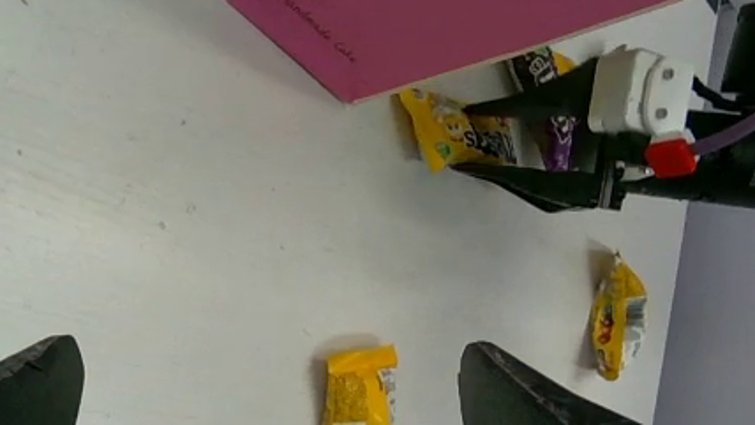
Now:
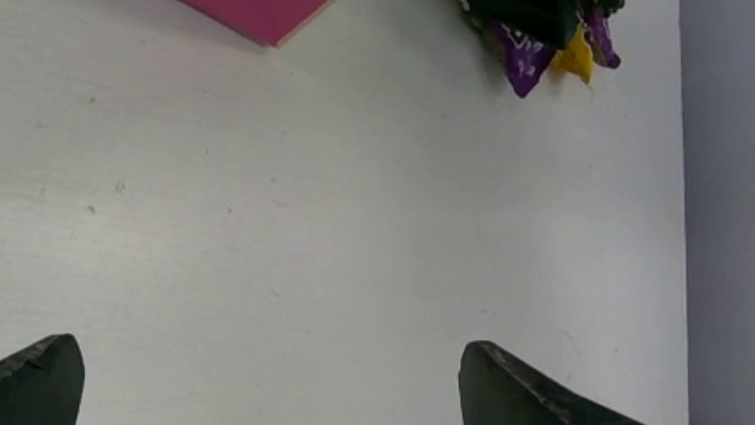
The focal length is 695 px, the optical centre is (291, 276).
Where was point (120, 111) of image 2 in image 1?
[205, 138]
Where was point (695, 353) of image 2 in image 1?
out of view
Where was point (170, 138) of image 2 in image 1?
[242, 171]
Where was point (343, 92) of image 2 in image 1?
[399, 155]
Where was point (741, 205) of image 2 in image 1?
[721, 324]
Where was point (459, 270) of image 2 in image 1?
[466, 340]
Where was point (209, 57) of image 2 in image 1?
[291, 101]
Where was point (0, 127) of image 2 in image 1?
[98, 134]
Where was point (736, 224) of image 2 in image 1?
[713, 341]
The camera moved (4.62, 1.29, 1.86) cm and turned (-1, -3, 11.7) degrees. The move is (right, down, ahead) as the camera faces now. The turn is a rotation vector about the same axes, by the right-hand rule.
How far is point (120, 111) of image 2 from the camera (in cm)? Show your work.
Match in image 1: (205, 138)
Lens distortion: small
Without the rotation = (205, 138) rotated by (1, 3, -11.7) degrees = (214, 143)
Disparity in x = 214 - 120 = 94 px
Pixels from centre = 214 - 291 = -77 px
Depth = (focal length * move right - pixels from centre * move ahead) / disparity = (695 * 4.62 - (-77) * 1.86) / 94 = (3210.9 - (-143.22)) / 94 = 3354.12 / 94 = 35.7 cm
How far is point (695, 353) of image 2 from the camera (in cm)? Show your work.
Match in image 1: out of view, so can't triangulate
Depth ~ 77.5 cm
